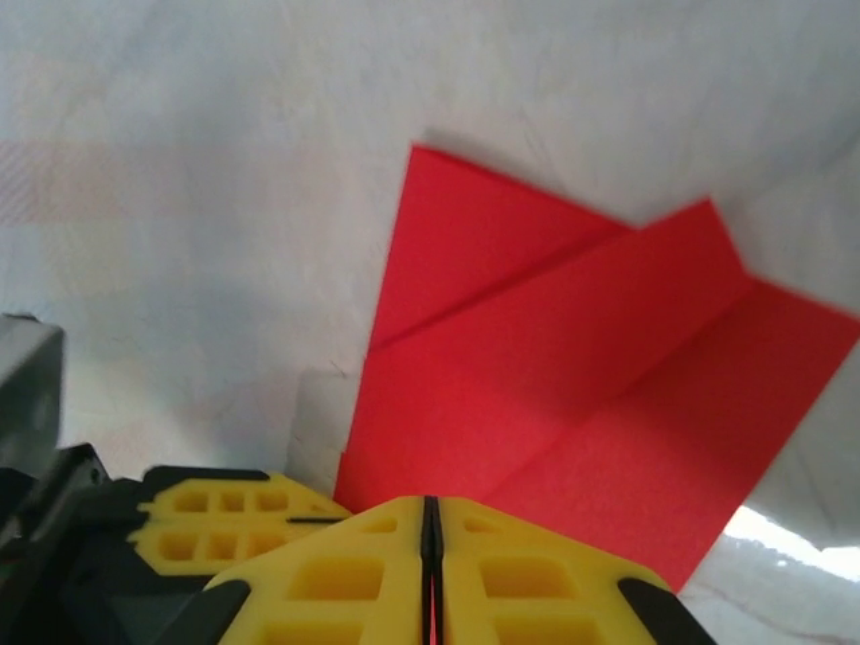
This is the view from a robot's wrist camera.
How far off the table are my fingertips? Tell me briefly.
The tool tip's height over the table is 1.6 inches.

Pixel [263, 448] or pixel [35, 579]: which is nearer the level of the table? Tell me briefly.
The one that's lower is pixel [263, 448].

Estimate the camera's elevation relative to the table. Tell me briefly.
The camera is 4.0 inches above the table.

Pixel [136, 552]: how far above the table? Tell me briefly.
Measured up from the table, pixel [136, 552] is at 2.4 inches.

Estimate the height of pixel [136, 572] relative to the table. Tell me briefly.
Pixel [136, 572] is 2.5 inches above the table.

